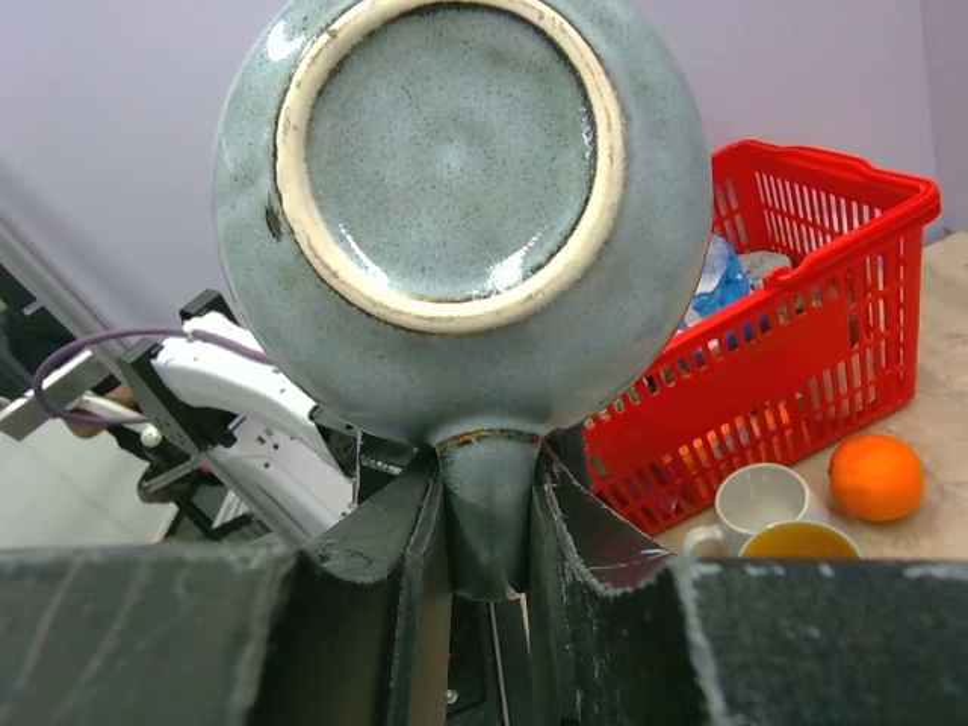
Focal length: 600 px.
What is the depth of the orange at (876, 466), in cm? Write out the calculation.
Real size ≈ 7.5 cm
Edge pixels: (876, 434), (876, 521)
Size in the image = 521 − 434 = 87 px
Depth = focal length × real size ÷ size in the image = 600 × 7.5 ÷ 87 = 51.7 cm
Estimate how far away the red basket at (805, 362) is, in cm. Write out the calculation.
Real size ≈ 36.7 cm
Edge pixels: (701, 509), (867, 164)
Size in the image = √((867 − 701)² + (509 − 164)²) = 383 px
Depth = focal length × real size ÷ size in the image = 600 × 36.7 ÷ 383 = 57.5 cm
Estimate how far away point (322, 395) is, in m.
0.101
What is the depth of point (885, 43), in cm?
69.3
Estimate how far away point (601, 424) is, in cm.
53.2
